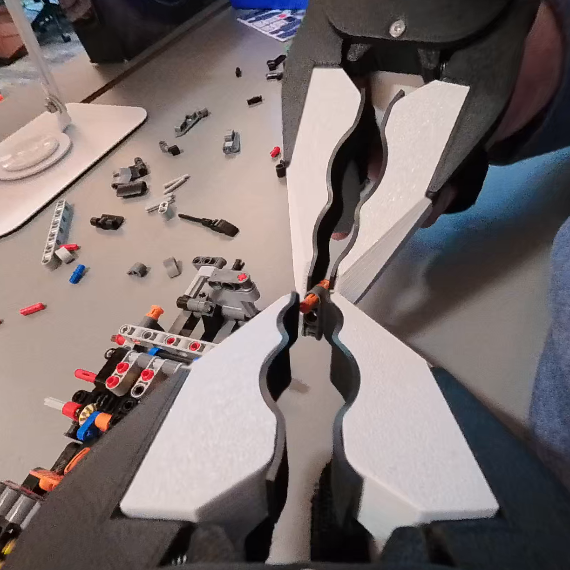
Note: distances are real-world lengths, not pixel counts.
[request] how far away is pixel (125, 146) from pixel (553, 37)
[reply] 38.1 centimeters
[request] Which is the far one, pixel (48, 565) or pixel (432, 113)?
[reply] pixel (432, 113)
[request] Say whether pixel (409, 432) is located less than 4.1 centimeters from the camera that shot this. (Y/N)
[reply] N
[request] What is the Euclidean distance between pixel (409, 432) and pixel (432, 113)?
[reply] 12.2 centimeters
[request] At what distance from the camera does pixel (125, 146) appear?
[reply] 43.0 centimeters
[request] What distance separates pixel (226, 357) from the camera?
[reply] 9.8 centimeters
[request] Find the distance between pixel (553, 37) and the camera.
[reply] 17.9 centimeters
